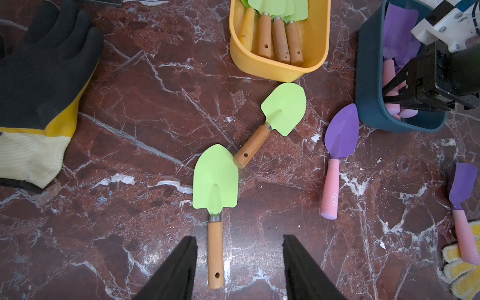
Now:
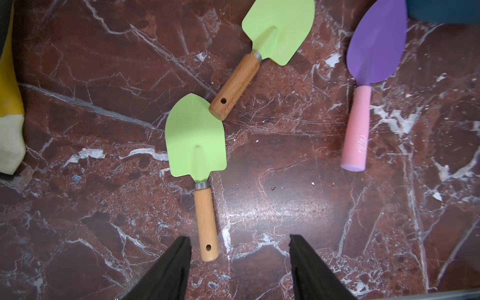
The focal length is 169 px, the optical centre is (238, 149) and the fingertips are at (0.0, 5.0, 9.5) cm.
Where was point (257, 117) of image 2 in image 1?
[263, 169]
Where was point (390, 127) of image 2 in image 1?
[351, 189]
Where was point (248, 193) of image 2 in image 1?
[250, 229]
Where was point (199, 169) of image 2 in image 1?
[214, 204]
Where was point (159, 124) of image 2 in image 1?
[187, 163]
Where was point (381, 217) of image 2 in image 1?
[346, 259]
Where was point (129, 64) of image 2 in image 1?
[174, 114]
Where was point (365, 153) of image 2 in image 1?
[336, 206]
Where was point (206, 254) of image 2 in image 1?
[215, 281]
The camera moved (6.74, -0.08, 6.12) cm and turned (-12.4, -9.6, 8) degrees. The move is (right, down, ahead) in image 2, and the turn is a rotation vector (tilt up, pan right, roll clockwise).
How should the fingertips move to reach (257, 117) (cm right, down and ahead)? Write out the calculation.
In image 1: (263, 169)
Lens distortion: small
Without the rotation = (263, 169) rotated by (12.4, 9.6, -8) degrees = (293, 126)
Parallax in x = 293 - 257 = 36 px
Pixels from centre = 293 - 238 = 55 px
Depth = (focal length * move right - pixels from centre * move ahead) / parallax = (169 * 6.74 - 55 * 6.12) / 36 = (1139.06 - 336.6) / 36 = 802.46 / 36 = 22.3 cm
Right of the camera ~ 2.5 cm
Down from the camera ~ -3.9 cm
From the fingertips = (right, down, depth) - fingertips = (2.5, -3.9, 22.3) - (0.0, 5.0, 9.5) = (2.5, -8.9, 12.8) cm
Between the fingers? no
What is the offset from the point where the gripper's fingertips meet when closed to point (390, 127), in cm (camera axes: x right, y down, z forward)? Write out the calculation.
In image 1: (351, 189)
Lens distortion: small
Without the rotation = (351, 189) rotated by (12.4, 9.6, -8) degrees = (397, 135)
Parallax in y = 135 - 127 = 8 px, too small to triangulate
Depth ~ 23.7 cm
Right of the camera ~ 21.5 cm
Down from the camera ~ -2.9 cm
From the fingertips = (right, down, depth) - fingertips = (21.5, -2.9, 23.7) - (0.0, 5.0, 9.5) = (21.5, -7.9, 14.2) cm
Between the fingers? no
